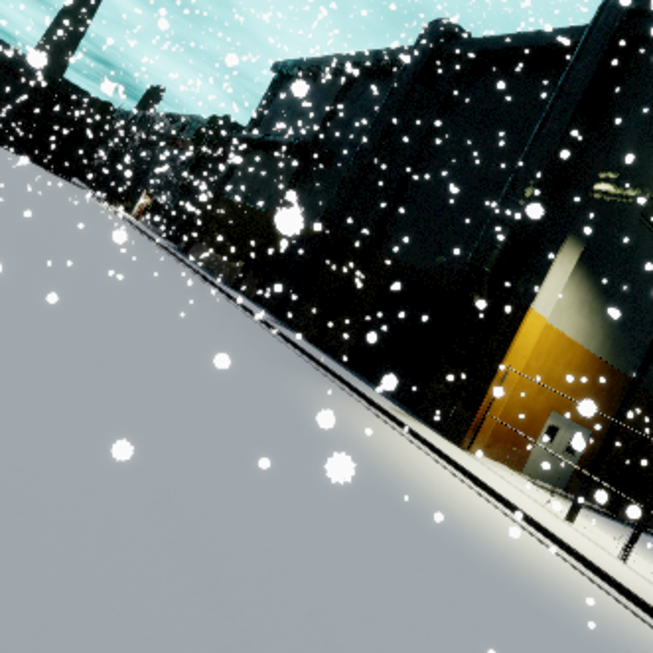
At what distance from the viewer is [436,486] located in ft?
47.3

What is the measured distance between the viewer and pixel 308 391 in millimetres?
17549

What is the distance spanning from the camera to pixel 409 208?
90.6 ft

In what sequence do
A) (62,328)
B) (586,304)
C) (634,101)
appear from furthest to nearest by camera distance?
(586,304) → (634,101) → (62,328)

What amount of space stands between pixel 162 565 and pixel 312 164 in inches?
1287

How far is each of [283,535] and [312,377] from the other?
43.3 ft

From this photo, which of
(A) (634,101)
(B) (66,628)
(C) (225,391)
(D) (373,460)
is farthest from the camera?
(A) (634,101)

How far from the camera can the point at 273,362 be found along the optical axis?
19.4 metres

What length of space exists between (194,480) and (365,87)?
31.6 metres

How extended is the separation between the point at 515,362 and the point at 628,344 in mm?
6522

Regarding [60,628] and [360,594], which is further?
[360,594]

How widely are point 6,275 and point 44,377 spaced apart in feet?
16.8

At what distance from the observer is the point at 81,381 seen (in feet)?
28.4

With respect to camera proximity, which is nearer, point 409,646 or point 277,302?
point 409,646

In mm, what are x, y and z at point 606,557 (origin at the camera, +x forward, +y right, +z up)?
(15384, 6527, -5226)

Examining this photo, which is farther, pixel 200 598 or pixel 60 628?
pixel 200 598

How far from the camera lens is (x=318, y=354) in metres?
25.8

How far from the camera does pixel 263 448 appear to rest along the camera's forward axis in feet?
33.2

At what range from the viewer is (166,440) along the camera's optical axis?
8207 millimetres

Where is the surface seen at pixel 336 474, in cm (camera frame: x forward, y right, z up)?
(321, 5, -70)

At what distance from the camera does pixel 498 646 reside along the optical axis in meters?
7.62

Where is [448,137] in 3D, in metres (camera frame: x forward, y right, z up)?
(27.31, 5.51, 8.59)

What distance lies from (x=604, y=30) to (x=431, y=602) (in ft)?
64.7
